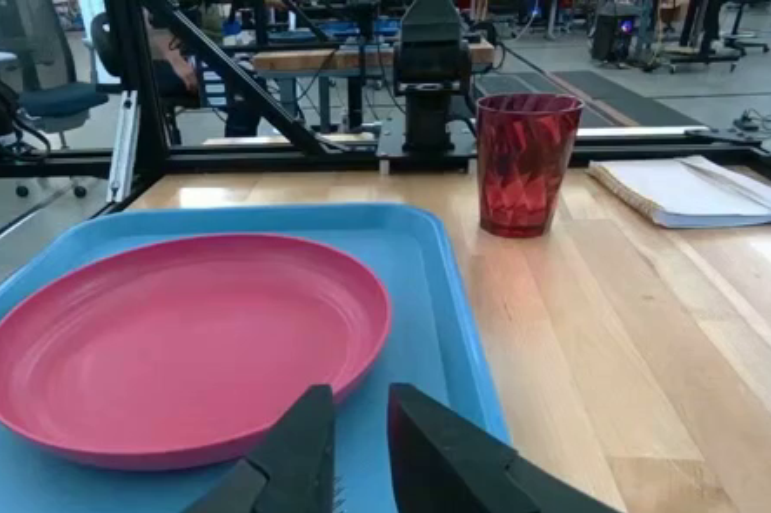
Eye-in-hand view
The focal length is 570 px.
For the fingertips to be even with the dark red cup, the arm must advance 39.9 centimetres.
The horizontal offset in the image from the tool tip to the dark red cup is 16.5 centimetres right.
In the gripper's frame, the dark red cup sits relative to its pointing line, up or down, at 1.0 centimetres up.
